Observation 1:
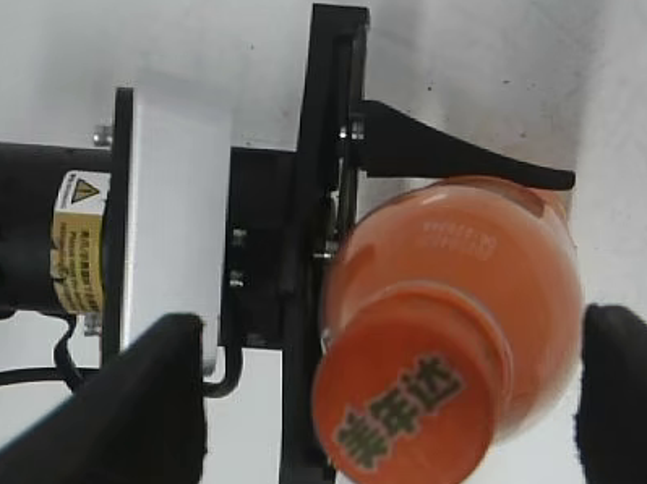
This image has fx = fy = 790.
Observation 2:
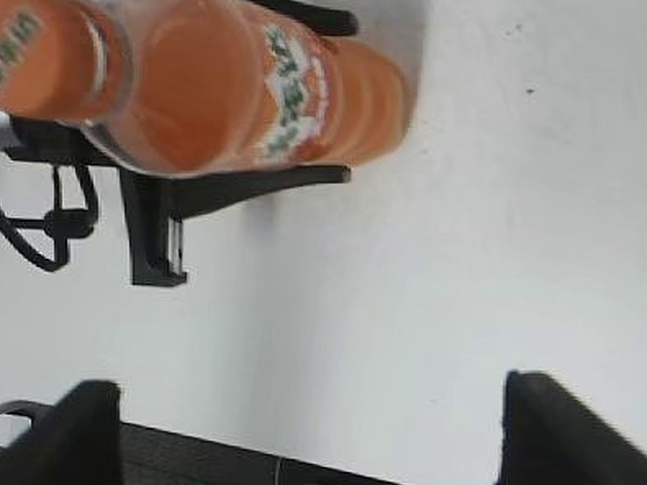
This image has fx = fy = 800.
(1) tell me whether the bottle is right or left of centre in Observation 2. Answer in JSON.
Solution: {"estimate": "left"}
